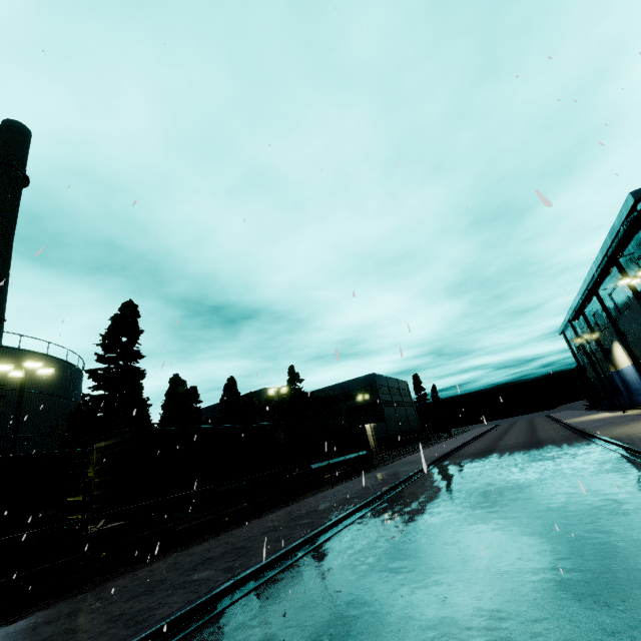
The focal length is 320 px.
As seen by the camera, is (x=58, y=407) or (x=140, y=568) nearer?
(x=140, y=568)

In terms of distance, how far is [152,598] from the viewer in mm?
8070

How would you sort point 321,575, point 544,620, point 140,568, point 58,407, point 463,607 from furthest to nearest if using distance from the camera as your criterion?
point 58,407 > point 140,568 > point 321,575 > point 463,607 > point 544,620

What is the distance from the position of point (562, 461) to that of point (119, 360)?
100 feet

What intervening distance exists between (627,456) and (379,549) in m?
13.4

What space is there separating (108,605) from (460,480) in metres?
15.9

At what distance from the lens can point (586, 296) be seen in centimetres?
3938

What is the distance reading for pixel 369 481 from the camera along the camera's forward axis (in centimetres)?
2250

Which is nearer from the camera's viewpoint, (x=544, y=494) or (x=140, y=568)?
(x=544, y=494)

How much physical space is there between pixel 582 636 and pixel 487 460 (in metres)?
21.5

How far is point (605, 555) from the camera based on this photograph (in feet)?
20.4

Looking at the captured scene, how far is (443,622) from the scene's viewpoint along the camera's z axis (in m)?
5.15

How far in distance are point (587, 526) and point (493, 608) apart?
4.46m

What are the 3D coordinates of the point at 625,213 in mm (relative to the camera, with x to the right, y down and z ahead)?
(24116, -8435, 25344)

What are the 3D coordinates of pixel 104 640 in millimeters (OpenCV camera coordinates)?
(-4238, 6283, 6293)

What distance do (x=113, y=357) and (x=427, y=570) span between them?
1015 inches

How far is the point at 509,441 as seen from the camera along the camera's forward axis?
34.2 metres

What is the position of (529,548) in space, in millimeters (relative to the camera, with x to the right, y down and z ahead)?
(4706, 5135, 7223)

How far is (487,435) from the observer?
5228 cm

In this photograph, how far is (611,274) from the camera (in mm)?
34500

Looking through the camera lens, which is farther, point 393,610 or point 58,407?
point 58,407

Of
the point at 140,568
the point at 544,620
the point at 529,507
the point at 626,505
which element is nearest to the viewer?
the point at 544,620

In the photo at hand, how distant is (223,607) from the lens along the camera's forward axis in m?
7.22
